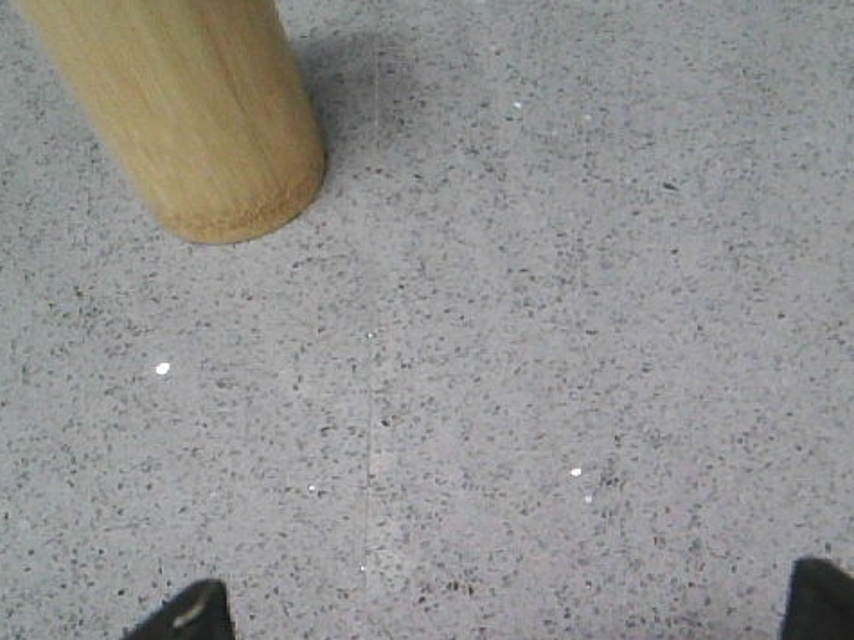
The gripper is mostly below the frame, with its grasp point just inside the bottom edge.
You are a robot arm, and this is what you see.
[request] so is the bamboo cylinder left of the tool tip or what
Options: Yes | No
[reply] Yes
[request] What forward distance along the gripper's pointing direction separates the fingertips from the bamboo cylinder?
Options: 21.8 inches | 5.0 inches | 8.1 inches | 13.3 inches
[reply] 8.1 inches
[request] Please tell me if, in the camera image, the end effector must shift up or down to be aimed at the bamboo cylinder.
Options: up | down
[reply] up
